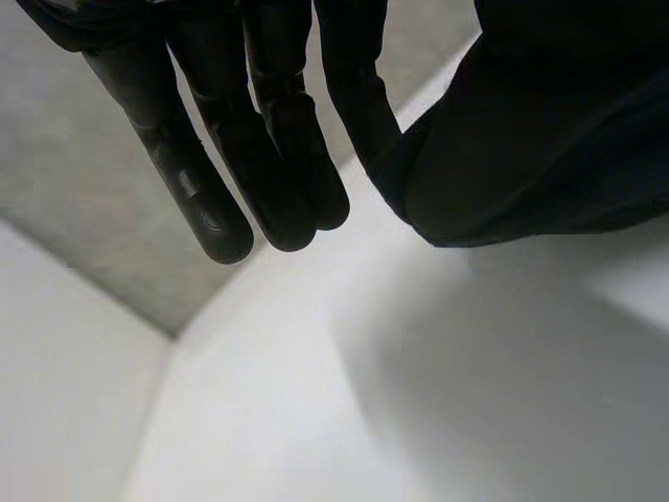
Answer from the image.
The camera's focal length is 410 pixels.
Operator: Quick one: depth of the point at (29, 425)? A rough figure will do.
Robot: 35 cm
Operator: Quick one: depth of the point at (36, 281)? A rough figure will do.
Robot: 49 cm
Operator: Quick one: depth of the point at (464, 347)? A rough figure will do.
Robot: 19 cm
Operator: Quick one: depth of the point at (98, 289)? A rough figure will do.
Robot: 57 cm
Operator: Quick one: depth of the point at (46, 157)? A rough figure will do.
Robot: 52 cm
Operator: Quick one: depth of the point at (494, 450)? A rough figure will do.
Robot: 14 cm
